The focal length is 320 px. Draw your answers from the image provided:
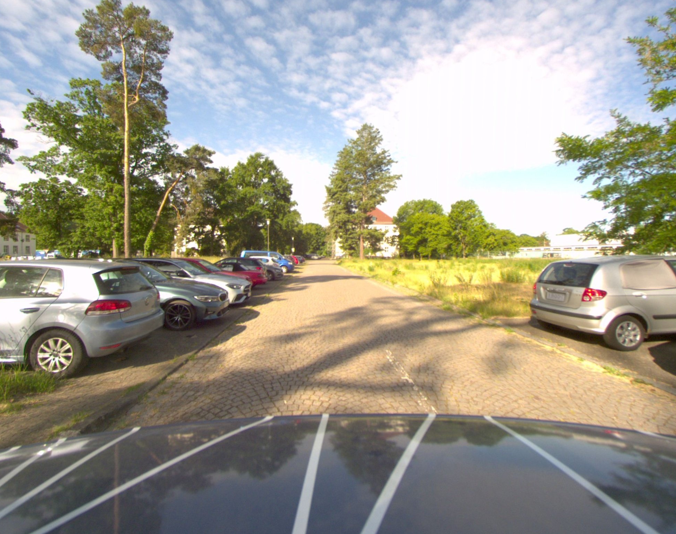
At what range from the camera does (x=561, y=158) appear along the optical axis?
863 centimetres

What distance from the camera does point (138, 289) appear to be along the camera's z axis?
15.7 feet

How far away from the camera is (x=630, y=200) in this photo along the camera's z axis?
25.1 ft

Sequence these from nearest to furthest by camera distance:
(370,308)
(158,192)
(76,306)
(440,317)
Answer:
(76,306) → (440,317) → (370,308) → (158,192)

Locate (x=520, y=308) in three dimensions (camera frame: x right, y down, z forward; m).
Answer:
(4.60, 1.04, 8.23)

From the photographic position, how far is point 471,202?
5842 cm

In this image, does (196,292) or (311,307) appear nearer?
(196,292)

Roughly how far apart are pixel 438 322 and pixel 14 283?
7.72 metres

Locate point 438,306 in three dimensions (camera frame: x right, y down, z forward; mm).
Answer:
(3316, 1295, 10699)

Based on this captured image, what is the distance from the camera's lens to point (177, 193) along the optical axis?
49719 mm

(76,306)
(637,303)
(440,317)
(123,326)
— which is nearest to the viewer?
(76,306)

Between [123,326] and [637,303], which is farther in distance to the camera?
[637,303]

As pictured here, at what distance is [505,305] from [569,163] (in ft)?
14.7

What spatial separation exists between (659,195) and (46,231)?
3379 inches

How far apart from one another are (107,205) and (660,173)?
2345 inches

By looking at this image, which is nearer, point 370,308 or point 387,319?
point 387,319

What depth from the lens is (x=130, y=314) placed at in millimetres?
4287

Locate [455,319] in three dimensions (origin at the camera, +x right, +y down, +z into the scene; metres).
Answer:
(3.00, 1.36, 8.32)

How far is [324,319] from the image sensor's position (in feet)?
26.0

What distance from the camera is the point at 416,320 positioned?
25.9 feet

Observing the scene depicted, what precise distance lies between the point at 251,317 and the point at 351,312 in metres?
2.79

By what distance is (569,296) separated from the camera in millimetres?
5536

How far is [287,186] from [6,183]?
157 ft
